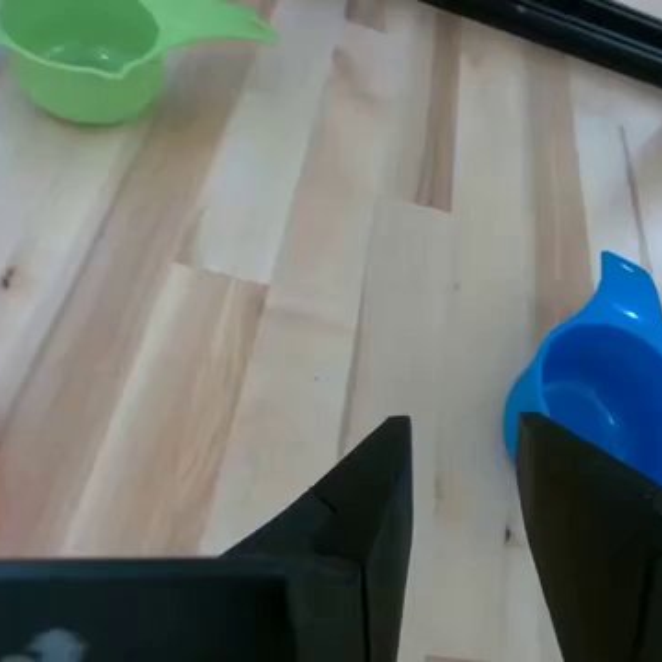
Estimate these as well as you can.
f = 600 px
<question>What's the distance from the claw tips to the green cup at [91, 54] in centimetres?</question>
<answer>Right now, the green cup at [91, 54] is 31.0 cm from the gripper tips.</answer>
